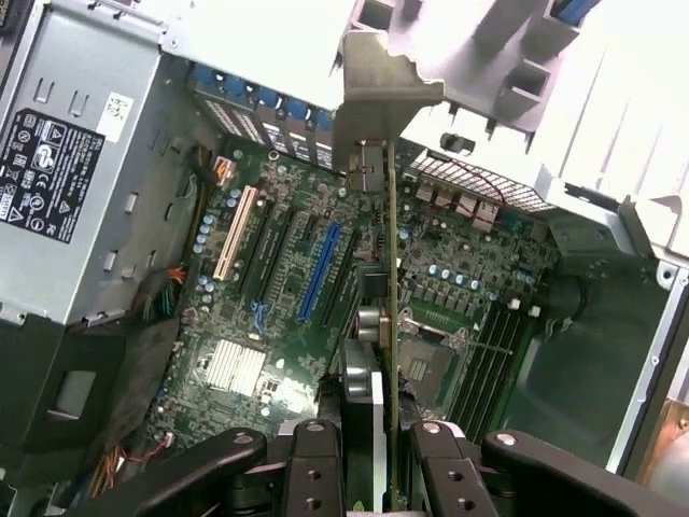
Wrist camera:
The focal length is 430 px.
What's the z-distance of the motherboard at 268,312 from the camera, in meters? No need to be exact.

0.38m

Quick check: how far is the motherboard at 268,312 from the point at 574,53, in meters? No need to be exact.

0.39m

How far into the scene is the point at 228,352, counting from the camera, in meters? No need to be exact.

0.38m

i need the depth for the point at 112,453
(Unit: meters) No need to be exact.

0.32m

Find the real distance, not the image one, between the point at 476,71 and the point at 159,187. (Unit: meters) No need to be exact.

0.31m

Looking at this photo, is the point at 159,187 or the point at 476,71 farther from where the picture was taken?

the point at 476,71

